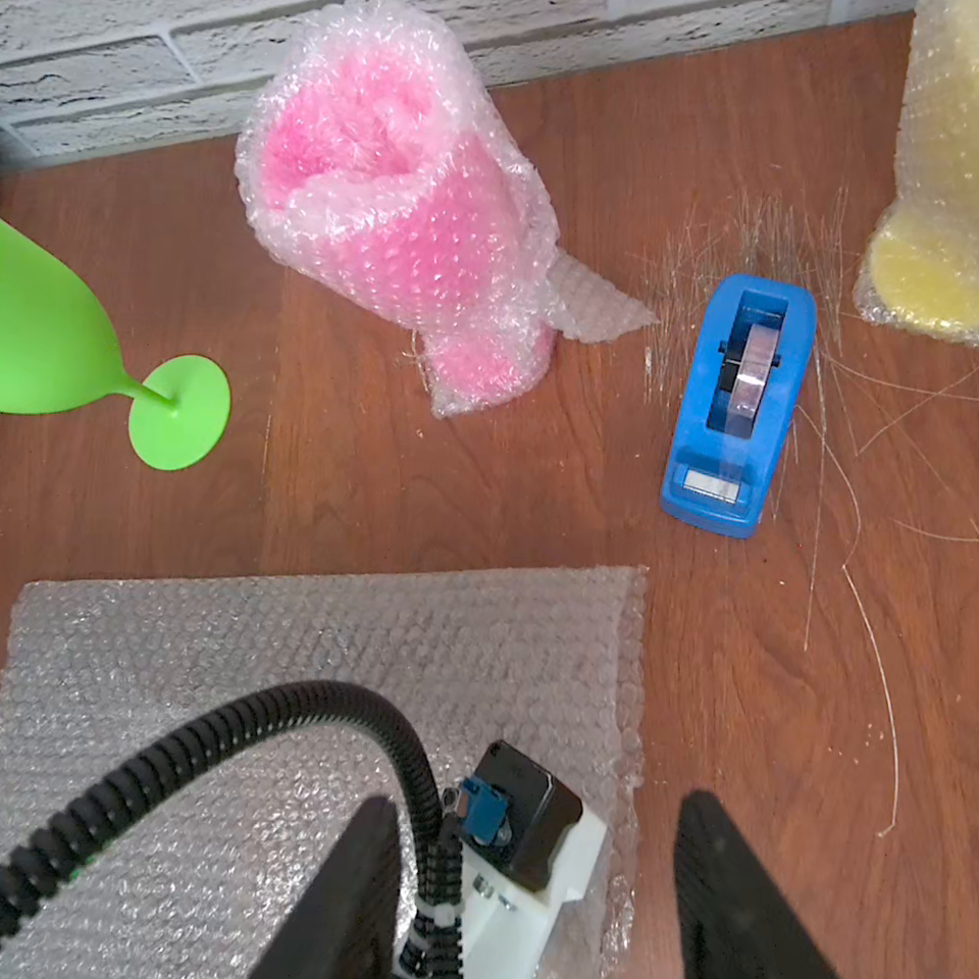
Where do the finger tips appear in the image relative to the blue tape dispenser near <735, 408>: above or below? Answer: below
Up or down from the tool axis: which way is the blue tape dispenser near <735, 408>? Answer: down
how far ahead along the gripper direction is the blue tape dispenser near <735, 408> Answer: 0.246 m
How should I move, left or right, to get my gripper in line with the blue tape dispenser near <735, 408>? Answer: right
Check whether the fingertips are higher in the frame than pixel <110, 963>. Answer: yes
